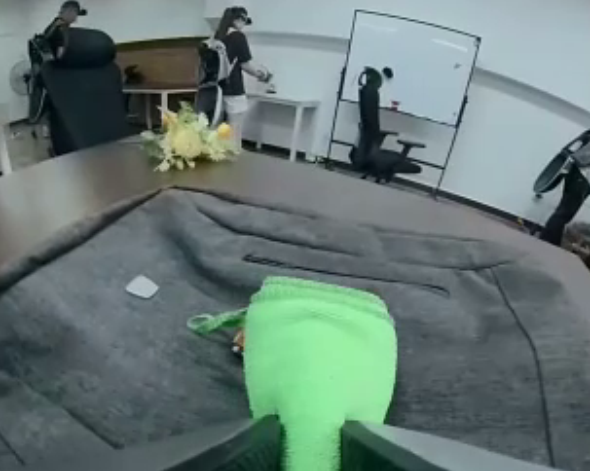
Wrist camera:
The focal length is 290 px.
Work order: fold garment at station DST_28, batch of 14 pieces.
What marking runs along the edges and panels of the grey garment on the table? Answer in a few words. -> Dark seam lines
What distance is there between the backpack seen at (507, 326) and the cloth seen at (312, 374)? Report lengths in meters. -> approximately 0.14 m
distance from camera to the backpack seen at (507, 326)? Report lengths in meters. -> approximately 0.16 m
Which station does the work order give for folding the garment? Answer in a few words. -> Station DST_28
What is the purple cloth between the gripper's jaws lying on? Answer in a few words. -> The cloth is green, not purple; it's on a grey garment
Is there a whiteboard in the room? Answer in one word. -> Yes
